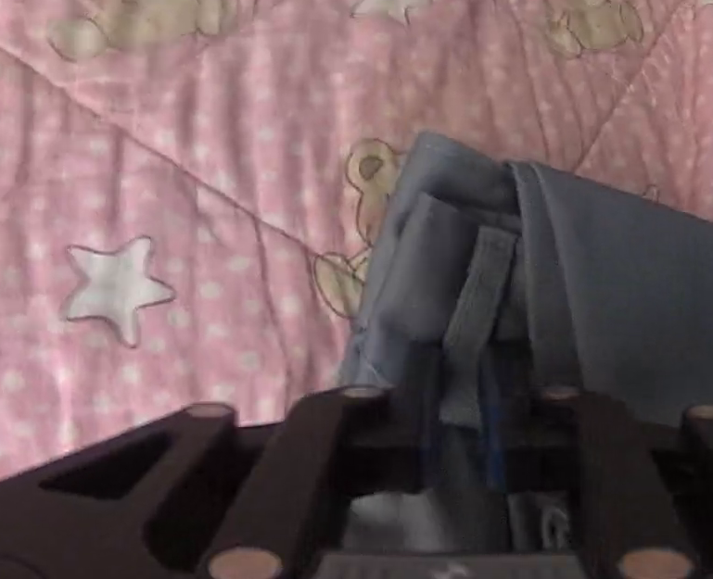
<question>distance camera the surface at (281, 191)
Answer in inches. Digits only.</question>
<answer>7.2</answer>
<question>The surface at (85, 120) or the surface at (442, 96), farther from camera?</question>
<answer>surface at (442, 96)</answer>
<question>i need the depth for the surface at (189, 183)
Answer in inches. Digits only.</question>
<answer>6.9</answer>
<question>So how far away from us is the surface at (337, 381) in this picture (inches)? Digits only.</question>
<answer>6.7</answer>
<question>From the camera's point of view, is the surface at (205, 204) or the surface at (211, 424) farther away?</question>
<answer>surface at (205, 204)</answer>
